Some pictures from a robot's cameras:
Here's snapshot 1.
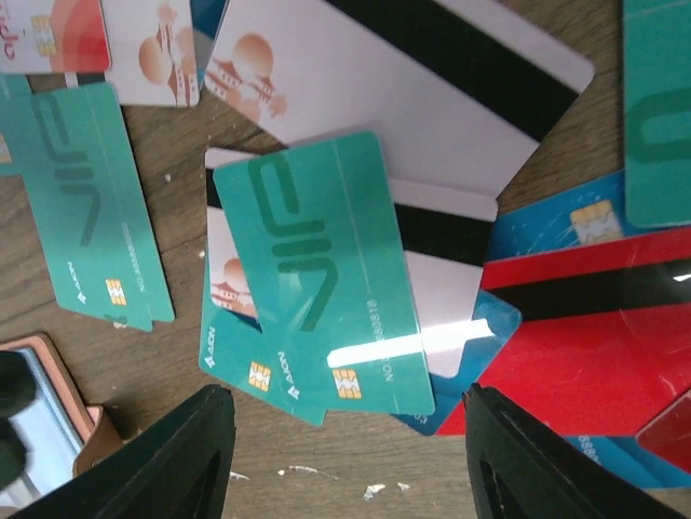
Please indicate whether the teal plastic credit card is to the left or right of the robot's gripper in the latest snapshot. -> Left.
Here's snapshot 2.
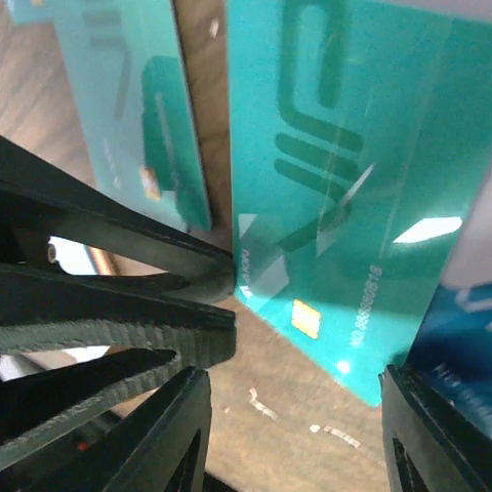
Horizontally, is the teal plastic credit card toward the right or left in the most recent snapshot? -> Right.
